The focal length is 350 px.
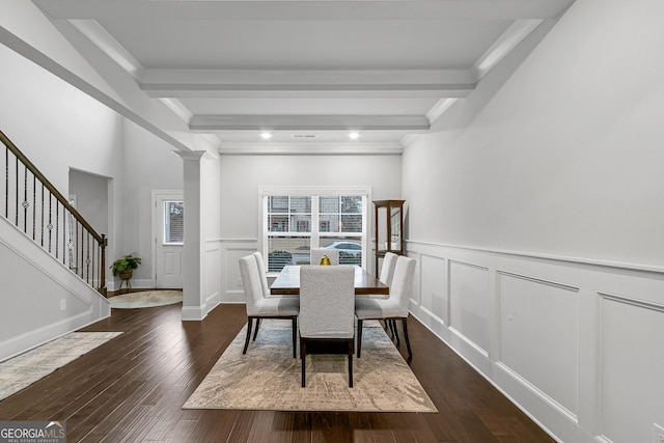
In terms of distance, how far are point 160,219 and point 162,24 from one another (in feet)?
18.3

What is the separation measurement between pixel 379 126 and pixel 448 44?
1.77 metres

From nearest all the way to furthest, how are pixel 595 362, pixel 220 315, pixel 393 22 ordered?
pixel 595 362, pixel 393 22, pixel 220 315

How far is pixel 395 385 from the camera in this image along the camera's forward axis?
275 cm

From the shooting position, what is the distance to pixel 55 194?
4.21m

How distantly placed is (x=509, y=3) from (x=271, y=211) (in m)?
4.62

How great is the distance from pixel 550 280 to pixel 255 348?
2.77m

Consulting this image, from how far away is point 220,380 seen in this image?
112 inches

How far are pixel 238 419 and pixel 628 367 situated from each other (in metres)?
2.20

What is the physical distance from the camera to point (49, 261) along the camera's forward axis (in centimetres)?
388

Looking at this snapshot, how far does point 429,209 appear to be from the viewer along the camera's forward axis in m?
4.41

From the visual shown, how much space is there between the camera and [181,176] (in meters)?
7.21

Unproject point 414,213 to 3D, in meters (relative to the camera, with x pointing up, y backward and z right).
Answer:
(0.12, -5.08, 1.21)

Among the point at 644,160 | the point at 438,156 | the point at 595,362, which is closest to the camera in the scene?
the point at 644,160

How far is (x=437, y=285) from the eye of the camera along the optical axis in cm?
411

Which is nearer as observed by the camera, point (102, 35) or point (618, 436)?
point (618, 436)

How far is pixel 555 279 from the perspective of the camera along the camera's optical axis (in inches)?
81.1

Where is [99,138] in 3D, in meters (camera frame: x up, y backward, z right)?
(1.55, -6.48, -4.35)

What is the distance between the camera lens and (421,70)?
3027 mm

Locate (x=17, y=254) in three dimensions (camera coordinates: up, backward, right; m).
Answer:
(-0.34, -3.50, -3.18)

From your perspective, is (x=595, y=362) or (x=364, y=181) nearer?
(x=595, y=362)

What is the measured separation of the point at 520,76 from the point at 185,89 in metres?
2.73

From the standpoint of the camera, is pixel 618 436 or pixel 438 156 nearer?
pixel 618 436
